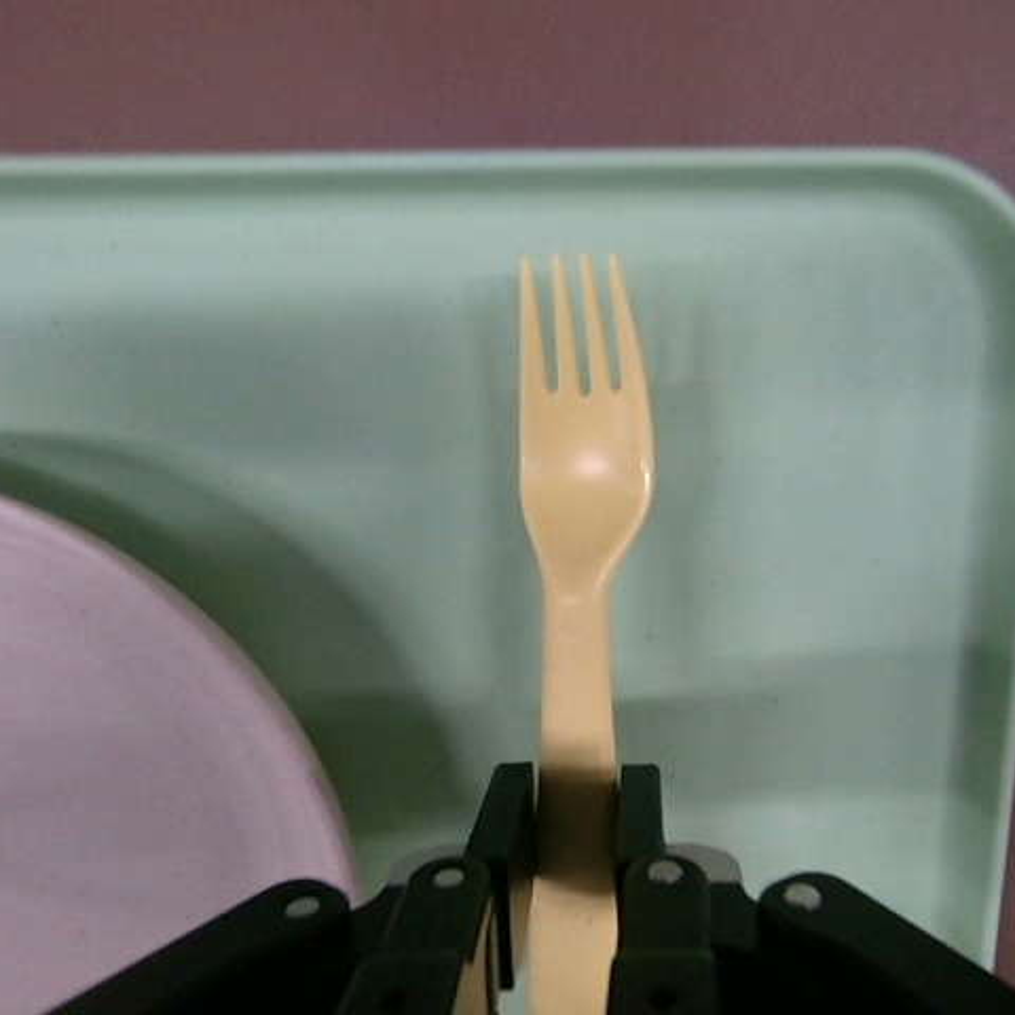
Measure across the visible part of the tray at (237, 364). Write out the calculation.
True size ≈ 14.8 cm
Edge pixels: (441, 840), (516, 155)
Size in pixels = √((516 − 441)² + (840 − 155)²) = 689 px
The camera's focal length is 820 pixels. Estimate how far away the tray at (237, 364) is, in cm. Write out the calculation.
Distance = focal length × true size / size in pixels = 820 × 14.8 / 689 = 17.6 cm
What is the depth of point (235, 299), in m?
0.162
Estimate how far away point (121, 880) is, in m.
0.188
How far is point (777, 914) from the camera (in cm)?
10.7
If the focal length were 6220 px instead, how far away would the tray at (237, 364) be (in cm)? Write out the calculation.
Distance = focal length × true size / size in pixels = 6220 × 14.8 / 689 = 133.6 cm
